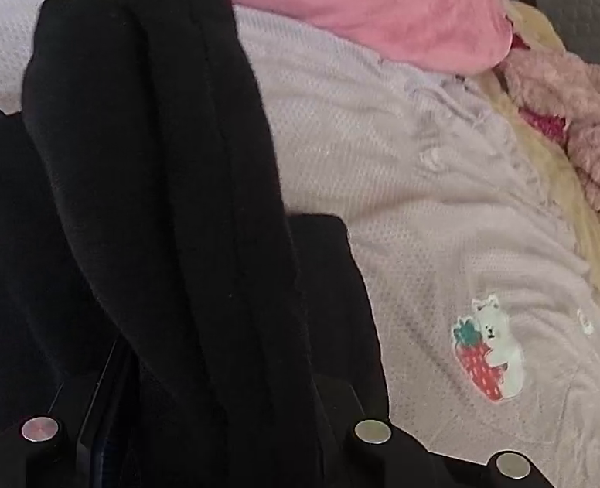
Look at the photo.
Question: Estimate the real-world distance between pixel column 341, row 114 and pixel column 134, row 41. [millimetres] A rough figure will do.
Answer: 326 millimeters

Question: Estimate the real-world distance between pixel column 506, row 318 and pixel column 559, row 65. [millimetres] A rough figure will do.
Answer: 709 millimeters

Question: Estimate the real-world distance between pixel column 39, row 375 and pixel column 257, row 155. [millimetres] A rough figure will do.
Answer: 100 millimeters

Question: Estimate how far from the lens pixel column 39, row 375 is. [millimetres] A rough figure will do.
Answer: 129 millimeters

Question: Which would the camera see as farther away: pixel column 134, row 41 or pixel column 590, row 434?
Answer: Pixel column 590, row 434

